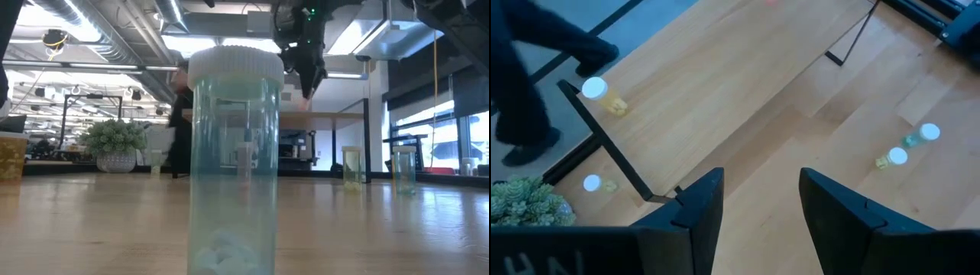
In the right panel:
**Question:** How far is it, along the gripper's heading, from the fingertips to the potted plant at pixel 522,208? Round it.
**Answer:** The approach depth from the fingertips to the potted plant at pixel 522,208 is about 18 cm.

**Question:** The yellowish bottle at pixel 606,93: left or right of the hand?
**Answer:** Relative to my fingers, the yellowish bottle at pixel 606,93 is on my left.

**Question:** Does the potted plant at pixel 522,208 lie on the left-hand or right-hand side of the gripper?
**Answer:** In the photo, the potted plant at pixel 522,208 is found to the left of the gripper.

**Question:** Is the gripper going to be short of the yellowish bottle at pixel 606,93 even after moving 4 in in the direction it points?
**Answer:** Yes

